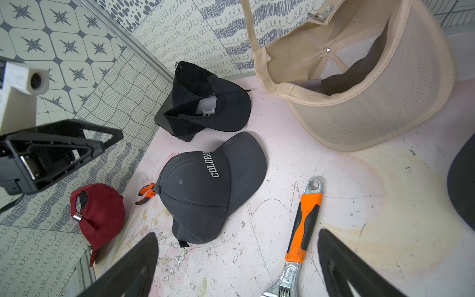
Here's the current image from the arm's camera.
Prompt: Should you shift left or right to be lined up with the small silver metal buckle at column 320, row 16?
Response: Right

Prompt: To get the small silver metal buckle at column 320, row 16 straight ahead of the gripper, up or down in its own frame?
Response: Up

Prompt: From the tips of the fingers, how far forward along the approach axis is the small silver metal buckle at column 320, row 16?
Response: 227 mm

